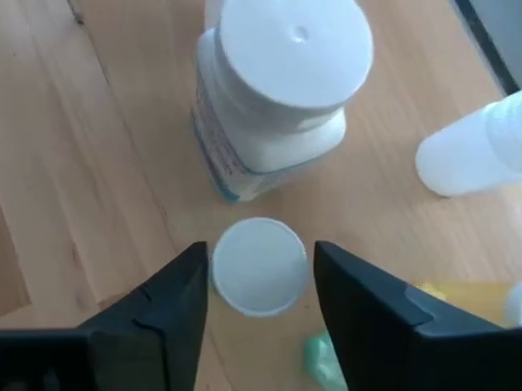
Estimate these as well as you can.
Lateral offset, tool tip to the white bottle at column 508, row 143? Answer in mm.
right by 90 millimeters
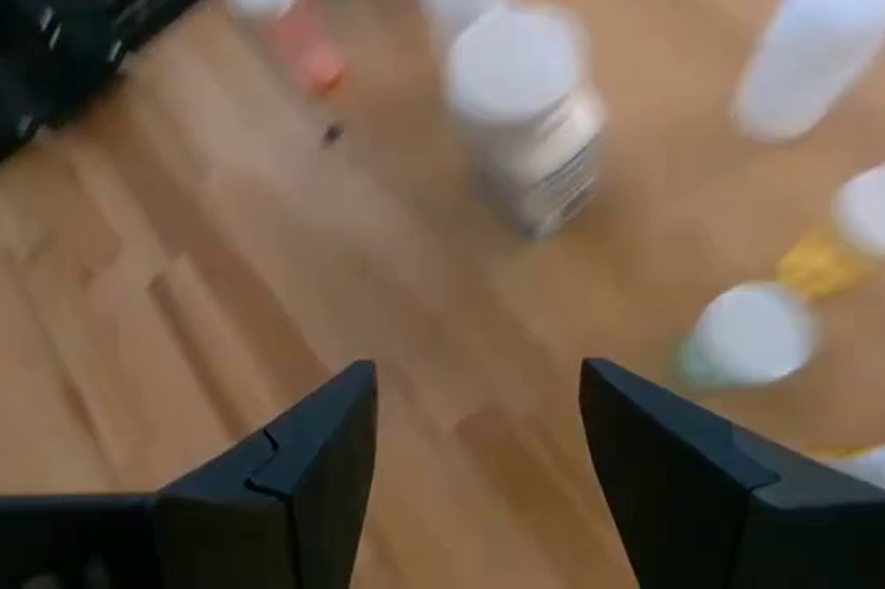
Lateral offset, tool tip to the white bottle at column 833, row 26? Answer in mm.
right by 111 millimeters
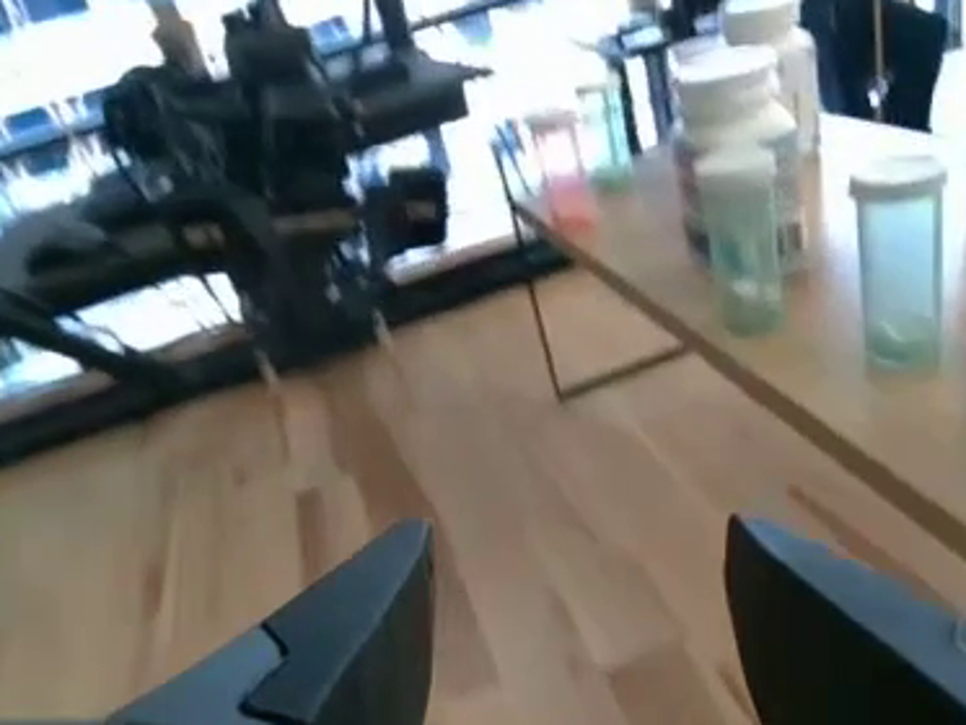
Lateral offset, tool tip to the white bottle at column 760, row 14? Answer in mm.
right by 113 millimeters
